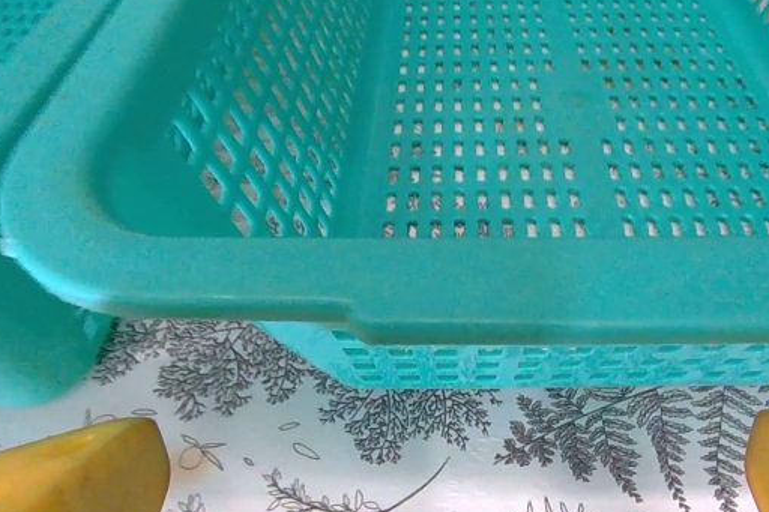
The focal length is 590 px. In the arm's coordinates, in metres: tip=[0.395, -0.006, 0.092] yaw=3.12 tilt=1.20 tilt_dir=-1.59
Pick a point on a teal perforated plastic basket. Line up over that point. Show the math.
Teal perforated plastic basket: at (461, 290)
Where the gripper would land: (457, 443)
Offset right in the image ≈ 0.002 m
Offset up in the image ≈ 0.009 m
Image right, in the arm's axes = (cos(yaw), sin(yaw)) = (cos(3.12), sin(3.12)) = (-1.000, 0.022)
Image up, in the arm's axes = (-sin(yaw), cos(yaw)) = (-0.022, -1.000)
Move = offset right * image right + offset up * image up = 0.002 * (-1.000, 0.022) + 0.009 * (-0.022, -1.000) = (-0.002, -0.009) m
Goal = tip + move = (0.395, -0.006) + (-0.002, -0.009) = (0.393, -0.015) m
Length of the move = sqrt((-0.002)^2 + (-0.009)^2) = 0.009 m
Lined up before the move (within 0.02 m)? 0.009 < 0.02, so yes
